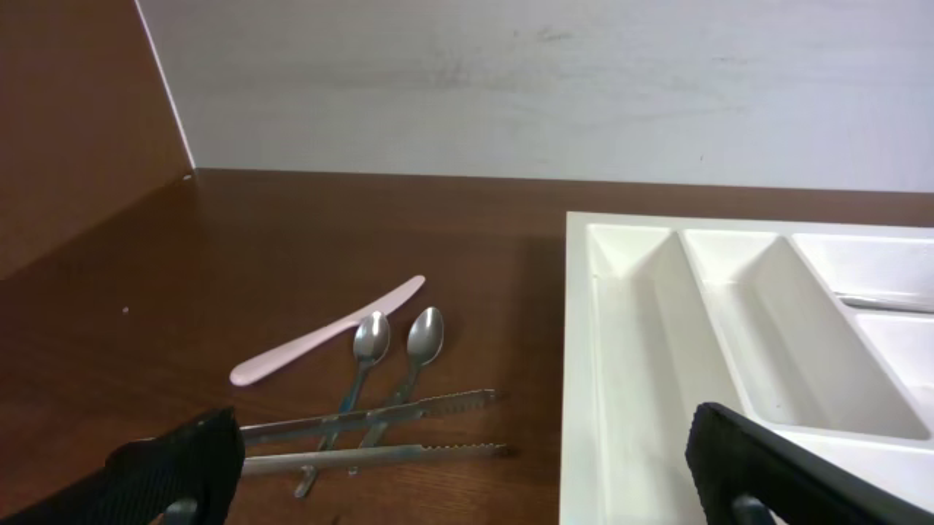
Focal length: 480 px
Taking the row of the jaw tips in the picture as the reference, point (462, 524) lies below it.
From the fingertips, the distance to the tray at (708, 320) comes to 260 millimetres.
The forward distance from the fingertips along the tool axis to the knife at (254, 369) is 204 millimetres.
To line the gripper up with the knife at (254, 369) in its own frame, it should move 156 millimetres to the left and 149 millimetres down.
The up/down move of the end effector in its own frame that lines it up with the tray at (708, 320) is 94 millimetres down.
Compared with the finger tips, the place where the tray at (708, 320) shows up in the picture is higher.
